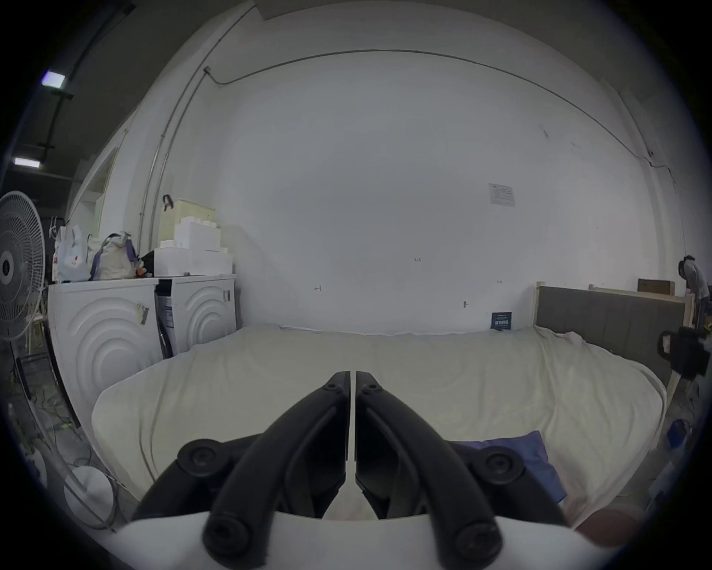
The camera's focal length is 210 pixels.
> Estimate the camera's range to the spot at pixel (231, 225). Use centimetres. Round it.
Estimated at 143 cm.
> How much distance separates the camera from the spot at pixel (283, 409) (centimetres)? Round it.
Close to 47 cm.
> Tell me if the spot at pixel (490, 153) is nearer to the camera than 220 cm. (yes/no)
Yes.
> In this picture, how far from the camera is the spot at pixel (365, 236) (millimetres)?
1330 mm or so.
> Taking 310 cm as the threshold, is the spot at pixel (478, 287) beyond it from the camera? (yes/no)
No.
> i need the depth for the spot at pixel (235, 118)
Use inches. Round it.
That's 54 in.
